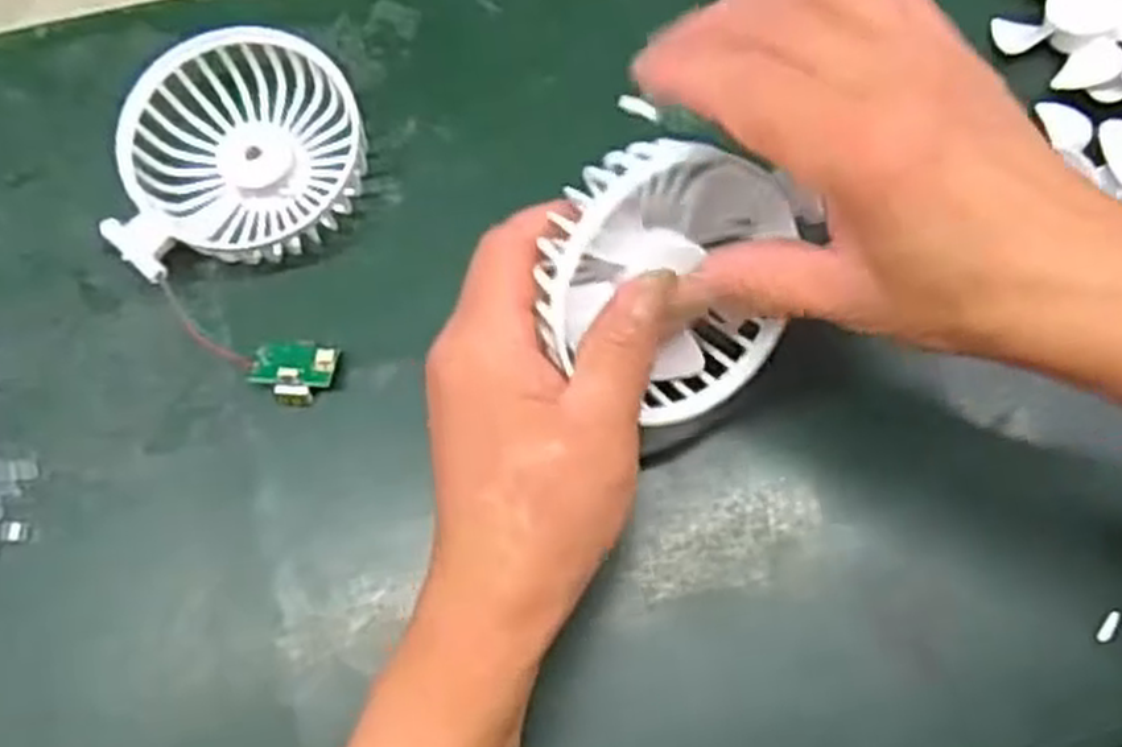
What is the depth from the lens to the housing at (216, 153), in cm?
41.3
